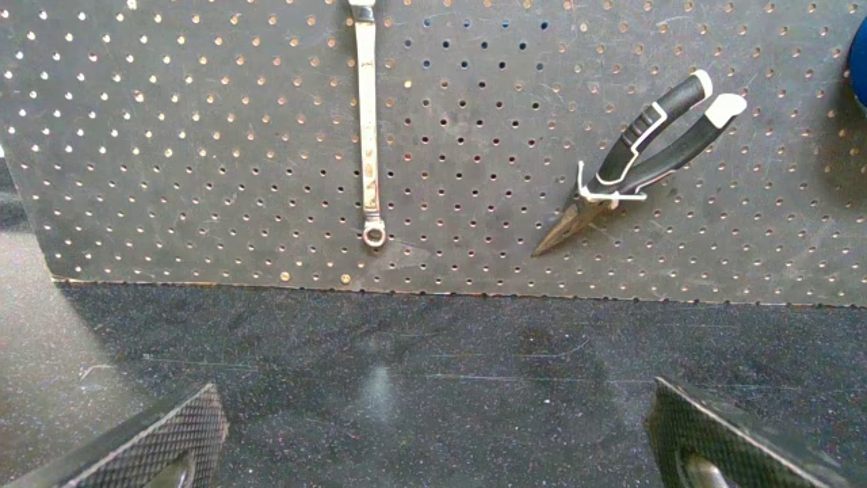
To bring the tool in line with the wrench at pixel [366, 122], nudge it left.
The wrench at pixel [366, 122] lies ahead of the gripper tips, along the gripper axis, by 0.246 m.
